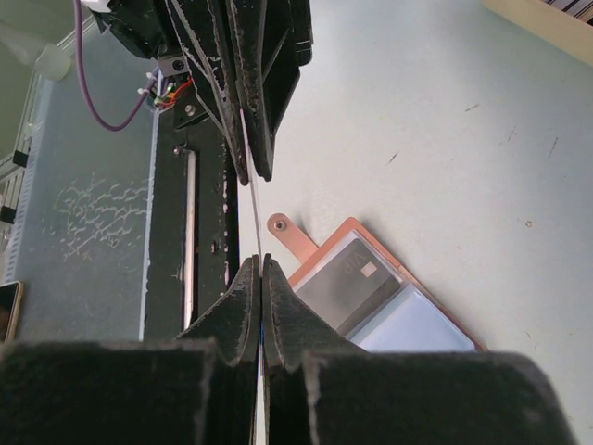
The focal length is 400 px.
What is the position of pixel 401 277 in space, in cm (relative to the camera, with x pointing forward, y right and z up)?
(31.0, 7.9, -4.2)

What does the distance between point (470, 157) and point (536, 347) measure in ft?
0.47

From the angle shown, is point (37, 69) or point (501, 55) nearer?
point (501, 55)

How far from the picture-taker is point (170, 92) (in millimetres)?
554

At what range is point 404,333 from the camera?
29.0 cm

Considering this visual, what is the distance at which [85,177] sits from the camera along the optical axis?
23.89 inches

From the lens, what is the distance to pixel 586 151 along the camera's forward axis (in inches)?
11.04

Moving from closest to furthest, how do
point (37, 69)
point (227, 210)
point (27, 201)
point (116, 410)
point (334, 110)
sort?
point (116, 410) → point (334, 110) → point (227, 210) → point (27, 201) → point (37, 69)

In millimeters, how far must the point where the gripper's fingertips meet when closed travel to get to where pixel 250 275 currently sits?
29

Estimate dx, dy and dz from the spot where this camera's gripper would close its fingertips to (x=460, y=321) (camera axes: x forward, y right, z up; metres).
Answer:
(0.137, 0.126, -0.052)

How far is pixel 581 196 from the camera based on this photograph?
27.4 cm

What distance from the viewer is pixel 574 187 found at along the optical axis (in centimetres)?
27.7

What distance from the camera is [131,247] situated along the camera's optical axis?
491mm

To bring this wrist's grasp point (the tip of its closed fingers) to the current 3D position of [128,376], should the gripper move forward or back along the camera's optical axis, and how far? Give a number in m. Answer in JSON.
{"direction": "back", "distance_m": 0.119}

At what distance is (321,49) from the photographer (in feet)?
1.43

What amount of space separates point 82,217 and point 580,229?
588 mm

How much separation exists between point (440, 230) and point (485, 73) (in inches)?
5.33

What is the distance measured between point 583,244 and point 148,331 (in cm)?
39.6

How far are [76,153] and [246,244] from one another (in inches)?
16.92

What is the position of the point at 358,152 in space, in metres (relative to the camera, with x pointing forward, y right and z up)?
(0.372, 0.056, 0.064)

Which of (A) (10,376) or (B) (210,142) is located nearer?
(A) (10,376)

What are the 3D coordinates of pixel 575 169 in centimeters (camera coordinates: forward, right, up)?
(28.0, 18.6, 3.6)

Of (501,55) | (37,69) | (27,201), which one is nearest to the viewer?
(501,55)

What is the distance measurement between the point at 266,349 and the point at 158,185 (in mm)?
467

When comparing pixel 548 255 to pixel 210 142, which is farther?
pixel 210 142

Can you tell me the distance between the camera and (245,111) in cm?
14.4

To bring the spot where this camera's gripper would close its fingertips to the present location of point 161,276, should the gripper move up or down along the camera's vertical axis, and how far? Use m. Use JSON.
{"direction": "down", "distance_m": 0.045}
